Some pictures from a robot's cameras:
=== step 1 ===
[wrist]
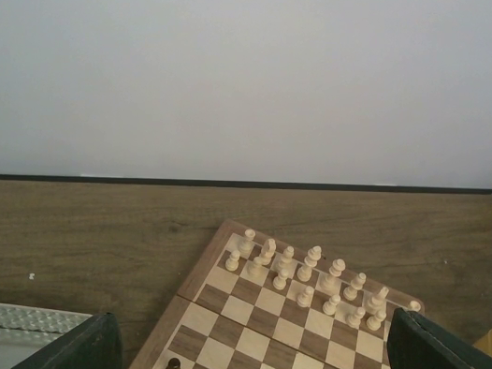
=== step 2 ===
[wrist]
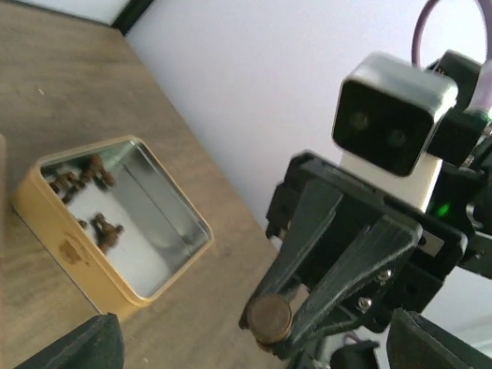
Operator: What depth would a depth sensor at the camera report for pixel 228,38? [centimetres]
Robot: 76.8 cm
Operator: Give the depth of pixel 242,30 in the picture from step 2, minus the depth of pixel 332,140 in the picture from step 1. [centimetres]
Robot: 11.8 cm
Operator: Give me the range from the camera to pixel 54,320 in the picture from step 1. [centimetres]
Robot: 34.9 cm
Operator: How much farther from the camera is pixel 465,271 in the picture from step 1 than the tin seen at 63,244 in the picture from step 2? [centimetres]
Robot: 20.3 cm
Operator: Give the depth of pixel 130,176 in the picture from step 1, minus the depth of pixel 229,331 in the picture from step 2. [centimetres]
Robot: 8.6 cm
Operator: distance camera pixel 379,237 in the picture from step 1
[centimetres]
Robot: 58.9 cm
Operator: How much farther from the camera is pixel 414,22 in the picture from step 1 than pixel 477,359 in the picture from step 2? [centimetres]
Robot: 46.0 cm
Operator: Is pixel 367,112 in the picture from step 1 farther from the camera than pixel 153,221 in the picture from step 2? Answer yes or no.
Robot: Yes
